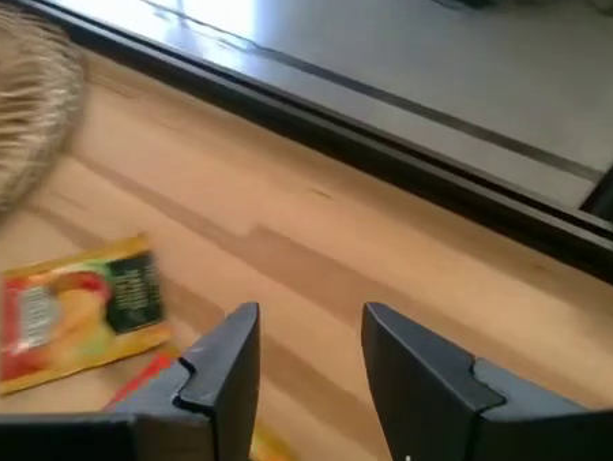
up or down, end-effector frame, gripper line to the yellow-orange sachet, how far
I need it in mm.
down: 53
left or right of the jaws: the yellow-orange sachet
left
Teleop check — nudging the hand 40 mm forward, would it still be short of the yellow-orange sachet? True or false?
true
